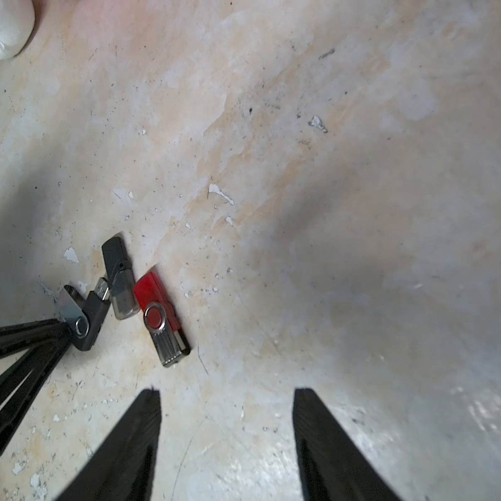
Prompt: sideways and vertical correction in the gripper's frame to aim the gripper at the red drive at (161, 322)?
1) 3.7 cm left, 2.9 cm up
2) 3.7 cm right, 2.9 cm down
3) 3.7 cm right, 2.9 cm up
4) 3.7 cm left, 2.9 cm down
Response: 4

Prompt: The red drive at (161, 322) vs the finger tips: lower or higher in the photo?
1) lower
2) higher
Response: 2

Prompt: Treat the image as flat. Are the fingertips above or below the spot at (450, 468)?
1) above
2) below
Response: 1

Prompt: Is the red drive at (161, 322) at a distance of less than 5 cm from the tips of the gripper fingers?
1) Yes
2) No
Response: 2

